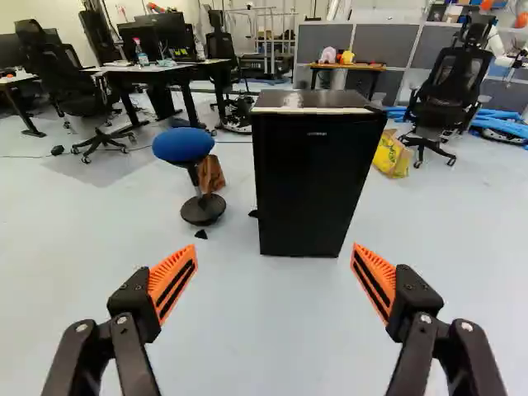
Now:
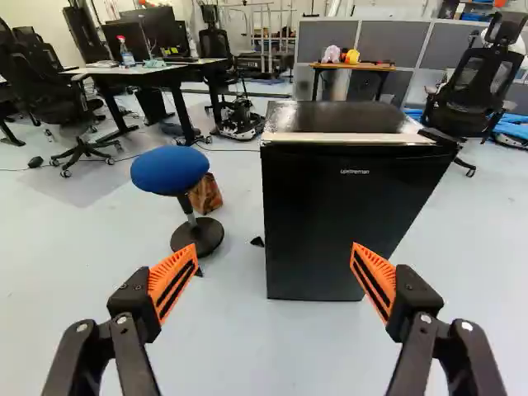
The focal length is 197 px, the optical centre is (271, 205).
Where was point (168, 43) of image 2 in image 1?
[178, 45]
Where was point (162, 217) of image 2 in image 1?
[172, 195]
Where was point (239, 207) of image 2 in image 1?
[239, 188]
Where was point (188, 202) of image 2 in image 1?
[196, 175]
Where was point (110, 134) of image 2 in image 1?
[124, 128]
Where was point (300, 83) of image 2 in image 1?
[299, 83]
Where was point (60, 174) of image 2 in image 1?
[81, 160]
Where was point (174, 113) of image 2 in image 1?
[182, 109]
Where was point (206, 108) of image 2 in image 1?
[212, 105]
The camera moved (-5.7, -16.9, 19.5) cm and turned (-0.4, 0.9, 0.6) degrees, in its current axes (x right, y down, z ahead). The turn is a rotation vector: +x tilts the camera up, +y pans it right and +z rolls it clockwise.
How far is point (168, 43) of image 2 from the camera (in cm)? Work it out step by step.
Match in image 1: (178, 45)
Lens distortion: small
Corrected for the turn = (178, 45) rotated by (0.4, -0.9, -0.6) degrees = (172, 42)
Disparity in x = 172 - 168 = 4 px, too small to triangulate
Depth by eye: about 175.9 cm
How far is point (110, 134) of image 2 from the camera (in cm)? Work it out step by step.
Match in image 1: (124, 128)
Lens distortion: small
Corrected for the turn = (124, 128) rotated by (0.4, -0.9, -0.6) degrees = (118, 127)
Disparity in x = 118 - 110 = 8 px, too small to triangulate
Depth by eye: about 246.7 cm
